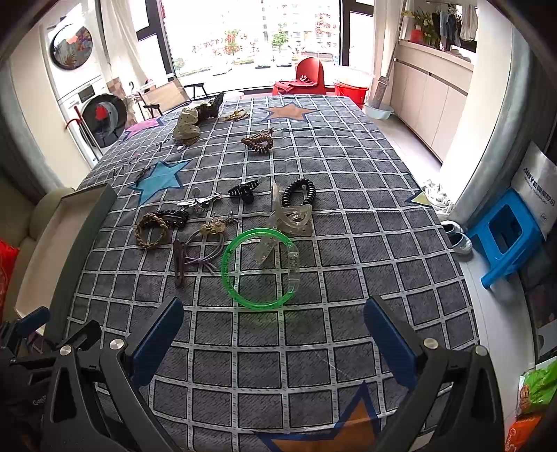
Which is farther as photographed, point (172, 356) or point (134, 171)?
point (134, 171)

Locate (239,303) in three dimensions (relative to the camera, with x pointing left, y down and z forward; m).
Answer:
(0.031, 0.060, 0.190)

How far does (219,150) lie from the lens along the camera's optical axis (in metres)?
0.375

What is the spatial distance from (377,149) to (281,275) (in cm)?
31.3

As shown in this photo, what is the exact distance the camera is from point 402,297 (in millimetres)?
188

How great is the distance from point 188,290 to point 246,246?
0.266 ft

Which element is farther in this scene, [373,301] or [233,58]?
[233,58]

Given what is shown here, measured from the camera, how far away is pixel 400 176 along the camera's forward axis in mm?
301

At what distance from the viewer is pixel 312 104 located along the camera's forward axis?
0.500m

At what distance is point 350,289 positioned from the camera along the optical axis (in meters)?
0.202

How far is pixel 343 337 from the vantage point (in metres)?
0.174

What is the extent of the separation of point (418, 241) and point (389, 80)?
7.014 feet

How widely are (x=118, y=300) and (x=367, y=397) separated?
291 mm

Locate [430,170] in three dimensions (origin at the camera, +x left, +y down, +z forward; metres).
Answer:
(-1.134, -0.483, 1.176)

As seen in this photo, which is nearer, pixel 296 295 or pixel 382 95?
pixel 296 295

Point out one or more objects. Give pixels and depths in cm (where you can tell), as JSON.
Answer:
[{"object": "black coil tie", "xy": [299, 191]}, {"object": "brown braided band", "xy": [151, 231]}, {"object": "blue stool", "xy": [508, 236]}, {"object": "green translucent bangle", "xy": [259, 268]}, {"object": "dark snap clip", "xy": [179, 263], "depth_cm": 23.0}]

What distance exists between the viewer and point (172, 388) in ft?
0.491

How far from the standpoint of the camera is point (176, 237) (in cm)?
25.5
